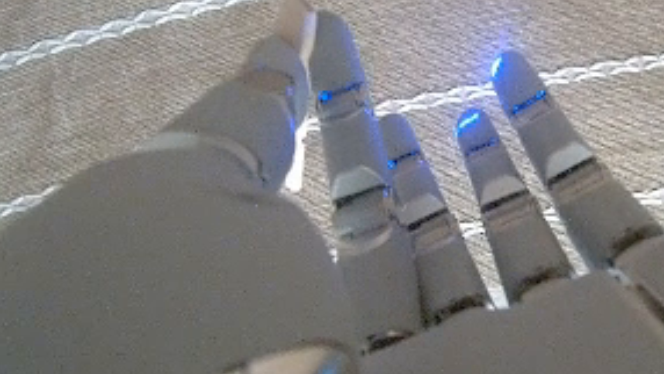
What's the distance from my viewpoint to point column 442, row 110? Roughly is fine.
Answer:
43 centimetres
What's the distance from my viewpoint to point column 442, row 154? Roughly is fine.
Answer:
43 centimetres
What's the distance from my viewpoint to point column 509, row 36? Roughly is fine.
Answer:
42 centimetres
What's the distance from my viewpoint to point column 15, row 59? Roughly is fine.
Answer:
49 centimetres
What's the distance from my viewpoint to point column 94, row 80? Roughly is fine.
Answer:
48 centimetres
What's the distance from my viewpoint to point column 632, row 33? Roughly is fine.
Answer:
40 centimetres
